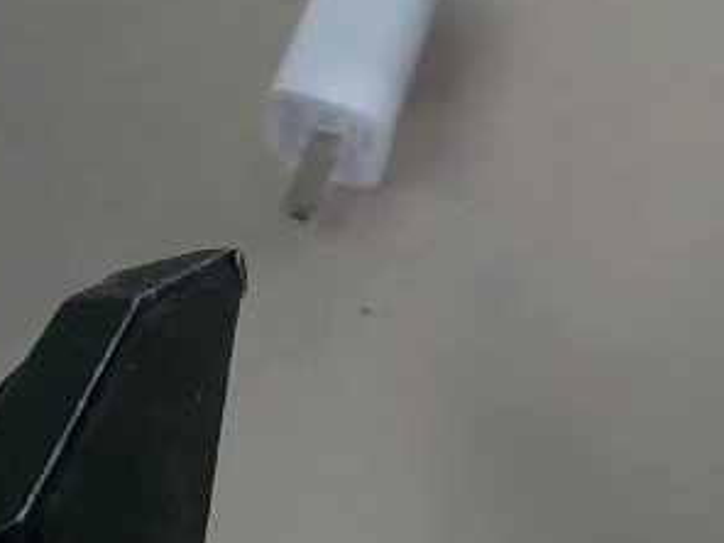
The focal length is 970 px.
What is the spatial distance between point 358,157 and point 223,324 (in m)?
0.086

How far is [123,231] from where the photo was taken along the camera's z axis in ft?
0.615

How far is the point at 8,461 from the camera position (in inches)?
2.55

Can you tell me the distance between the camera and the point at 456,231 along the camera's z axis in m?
0.188

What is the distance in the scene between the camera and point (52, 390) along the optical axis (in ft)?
0.227

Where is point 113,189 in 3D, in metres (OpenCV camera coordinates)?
(-0.047, -0.016, 0.190)

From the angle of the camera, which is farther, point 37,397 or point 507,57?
point 507,57

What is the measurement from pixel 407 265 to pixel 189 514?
0.104 meters

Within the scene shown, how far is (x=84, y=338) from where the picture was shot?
0.074 metres

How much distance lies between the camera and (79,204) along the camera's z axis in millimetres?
189

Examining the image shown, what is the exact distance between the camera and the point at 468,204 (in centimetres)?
19.1

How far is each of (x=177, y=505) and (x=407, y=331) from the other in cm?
9.9

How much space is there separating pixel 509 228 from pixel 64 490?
13.6 centimetres

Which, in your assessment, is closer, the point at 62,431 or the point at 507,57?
the point at 62,431

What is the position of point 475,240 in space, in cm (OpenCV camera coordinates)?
(2.2, -0.6, 18.8)

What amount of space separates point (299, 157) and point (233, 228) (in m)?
0.018

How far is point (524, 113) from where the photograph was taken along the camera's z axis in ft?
0.655

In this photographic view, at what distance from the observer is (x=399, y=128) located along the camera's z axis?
19.7cm

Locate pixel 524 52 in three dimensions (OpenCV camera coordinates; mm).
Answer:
(35, -48, 204)

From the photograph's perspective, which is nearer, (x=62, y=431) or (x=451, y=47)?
(x=62, y=431)
